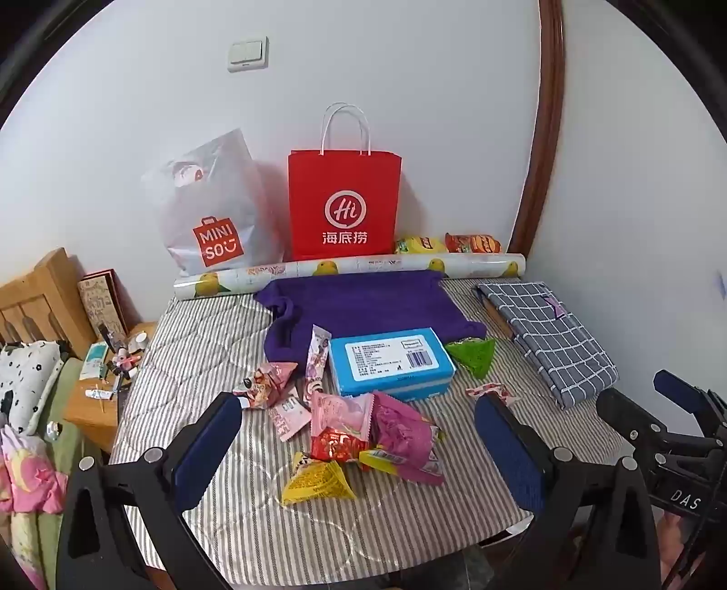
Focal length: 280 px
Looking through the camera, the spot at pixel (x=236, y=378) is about 384 mm away.
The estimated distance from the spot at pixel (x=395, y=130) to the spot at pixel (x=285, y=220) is 343 mm.
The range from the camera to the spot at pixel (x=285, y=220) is 638 mm.
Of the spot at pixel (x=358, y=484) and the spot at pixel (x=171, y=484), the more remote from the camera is the spot at pixel (x=358, y=484).
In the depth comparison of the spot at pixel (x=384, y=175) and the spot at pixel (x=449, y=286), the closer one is the spot at pixel (x=384, y=175).
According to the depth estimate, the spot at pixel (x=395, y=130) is 546 mm from the camera.
